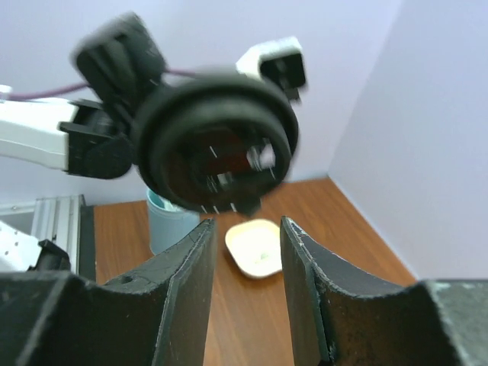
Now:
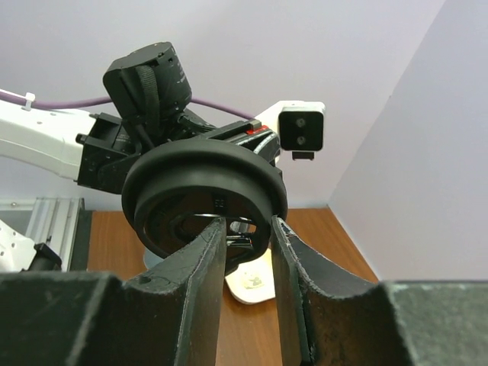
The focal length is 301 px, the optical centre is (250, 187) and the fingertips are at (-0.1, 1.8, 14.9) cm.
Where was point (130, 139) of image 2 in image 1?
[112, 121]
